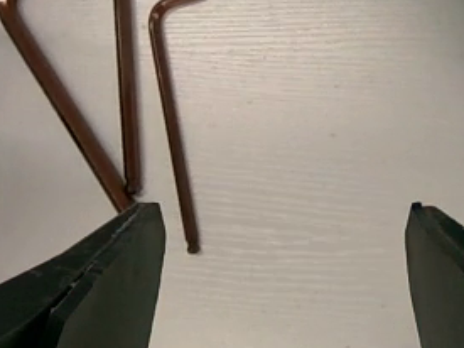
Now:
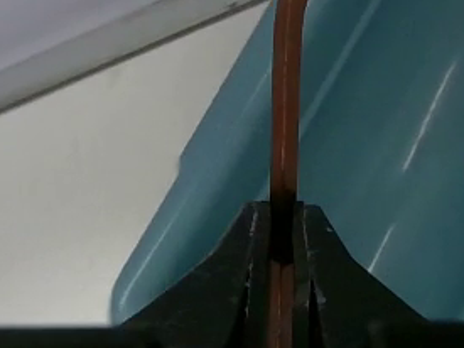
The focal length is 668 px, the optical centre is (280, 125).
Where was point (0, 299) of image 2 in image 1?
out of view
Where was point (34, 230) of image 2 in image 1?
out of view
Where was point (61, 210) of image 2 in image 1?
out of view
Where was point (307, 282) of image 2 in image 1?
on the gripper
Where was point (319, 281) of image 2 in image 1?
on the gripper
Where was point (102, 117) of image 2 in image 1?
out of view
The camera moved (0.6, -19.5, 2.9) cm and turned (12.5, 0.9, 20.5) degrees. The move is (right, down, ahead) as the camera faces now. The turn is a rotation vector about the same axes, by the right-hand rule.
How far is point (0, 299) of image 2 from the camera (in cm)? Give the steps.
Match in image 1: out of view, so can't triangulate
Depth: about 40.7 cm
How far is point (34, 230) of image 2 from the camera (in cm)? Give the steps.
Match in image 1: out of view, so can't triangulate
Depth: about 41.0 cm
